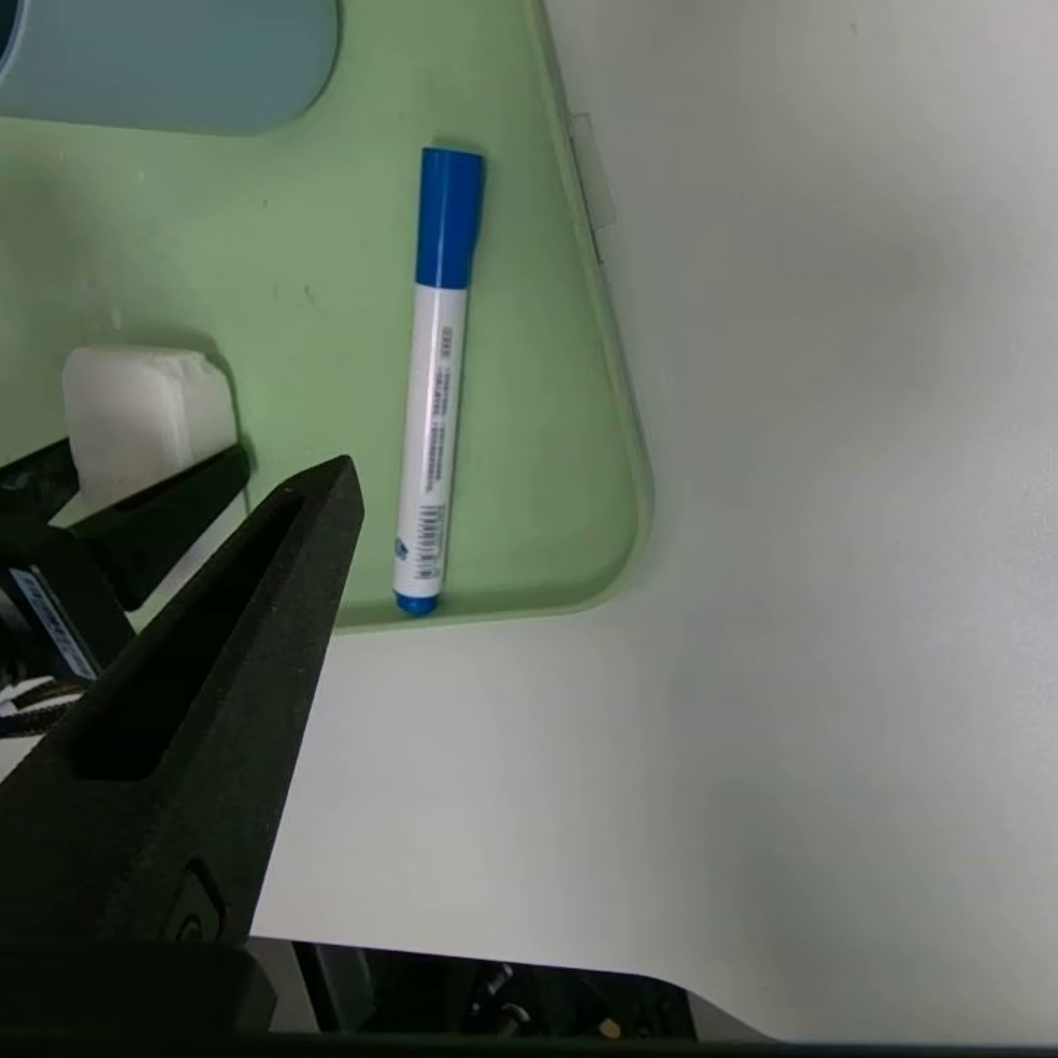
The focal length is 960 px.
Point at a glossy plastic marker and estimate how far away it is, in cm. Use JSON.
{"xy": [434, 384], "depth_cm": 28.8}
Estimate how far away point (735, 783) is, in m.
0.302
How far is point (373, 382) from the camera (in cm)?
31.3
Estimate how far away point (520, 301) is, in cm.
28.5
